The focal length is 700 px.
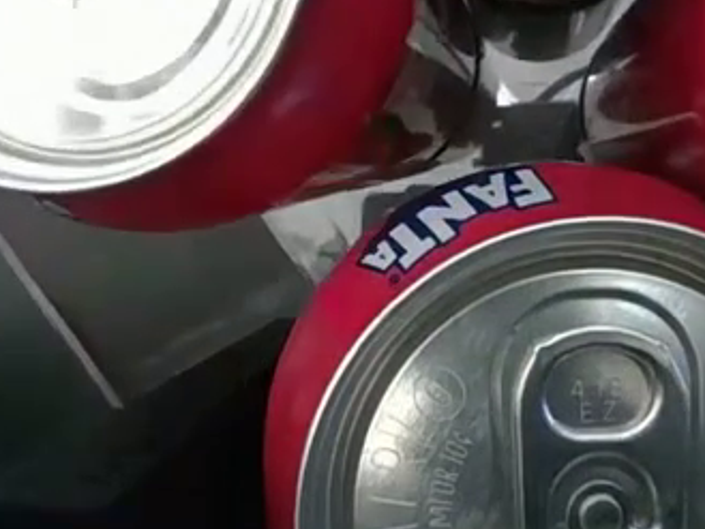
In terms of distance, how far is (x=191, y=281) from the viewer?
221 millimetres

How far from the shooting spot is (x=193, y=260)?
22.0cm

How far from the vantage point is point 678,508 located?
0.064m

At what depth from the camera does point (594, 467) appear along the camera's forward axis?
0.065 metres

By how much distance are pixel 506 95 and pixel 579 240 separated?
131 mm

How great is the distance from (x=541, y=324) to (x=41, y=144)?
5.4cm

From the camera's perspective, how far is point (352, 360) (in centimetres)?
6.7

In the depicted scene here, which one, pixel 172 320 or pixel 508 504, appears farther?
pixel 172 320

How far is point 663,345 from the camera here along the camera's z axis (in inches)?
2.49

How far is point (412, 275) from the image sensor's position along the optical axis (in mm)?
68

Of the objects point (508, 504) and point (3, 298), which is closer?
point (508, 504)

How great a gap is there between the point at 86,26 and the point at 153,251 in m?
0.155

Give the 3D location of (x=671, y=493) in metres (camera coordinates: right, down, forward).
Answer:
(0.031, 0.022, 0.064)

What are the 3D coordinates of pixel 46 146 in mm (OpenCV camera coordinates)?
(-31, -12, 75)

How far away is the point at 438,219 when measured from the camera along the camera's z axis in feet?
0.237

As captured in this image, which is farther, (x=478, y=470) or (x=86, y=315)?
(x=86, y=315)

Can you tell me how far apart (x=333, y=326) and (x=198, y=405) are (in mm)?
18

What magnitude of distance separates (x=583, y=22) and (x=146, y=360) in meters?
0.166

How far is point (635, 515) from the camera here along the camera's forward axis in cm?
6.4

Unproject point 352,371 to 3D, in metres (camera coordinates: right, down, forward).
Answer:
(0.000, 0.010, 0.067)
